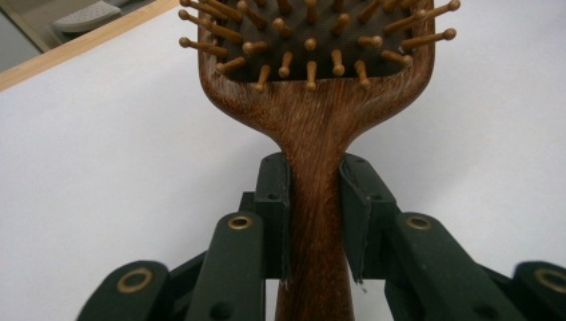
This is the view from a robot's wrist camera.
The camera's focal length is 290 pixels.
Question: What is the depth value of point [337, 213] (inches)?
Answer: 3.4 in

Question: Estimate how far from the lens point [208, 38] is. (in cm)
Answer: 9.3 cm

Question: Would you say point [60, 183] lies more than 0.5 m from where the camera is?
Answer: no

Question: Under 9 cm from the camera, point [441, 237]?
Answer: yes

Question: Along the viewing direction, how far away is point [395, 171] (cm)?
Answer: 17.5 cm

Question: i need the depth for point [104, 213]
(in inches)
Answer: 7.5 in

